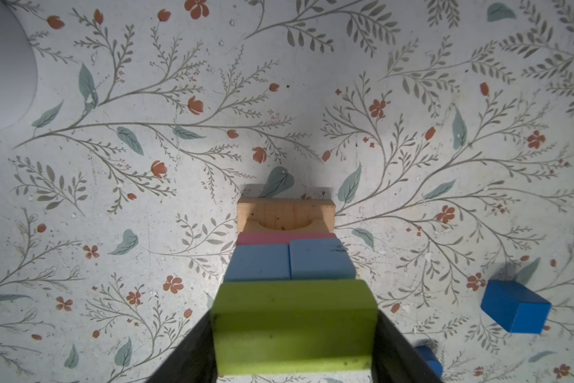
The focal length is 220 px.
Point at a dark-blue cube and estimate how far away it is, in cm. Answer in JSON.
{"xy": [515, 311], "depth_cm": 18.9}
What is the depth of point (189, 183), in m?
0.175
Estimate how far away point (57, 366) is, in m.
0.204
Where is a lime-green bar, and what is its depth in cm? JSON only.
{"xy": [292, 344], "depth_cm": 8.3}
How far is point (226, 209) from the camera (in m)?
0.182
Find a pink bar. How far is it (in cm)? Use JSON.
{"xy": [285, 237], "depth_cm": 13.4}
